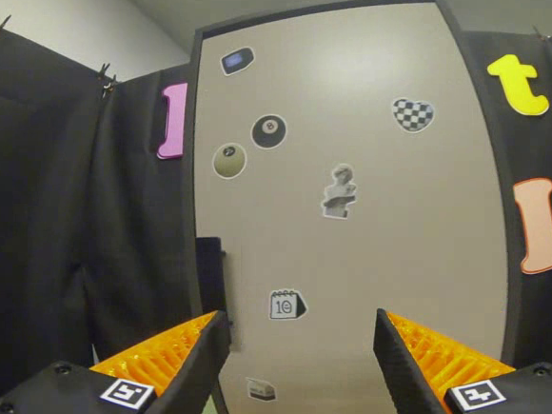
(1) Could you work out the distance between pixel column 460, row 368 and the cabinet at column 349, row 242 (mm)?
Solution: 230 mm
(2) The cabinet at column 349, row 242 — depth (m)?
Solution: 0.312 m
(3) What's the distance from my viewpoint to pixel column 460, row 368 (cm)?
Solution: 8.4 cm
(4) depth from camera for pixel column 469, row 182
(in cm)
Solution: 27.8 cm
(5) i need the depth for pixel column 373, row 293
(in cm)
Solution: 29.7 cm
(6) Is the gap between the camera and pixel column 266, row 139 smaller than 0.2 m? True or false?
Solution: False
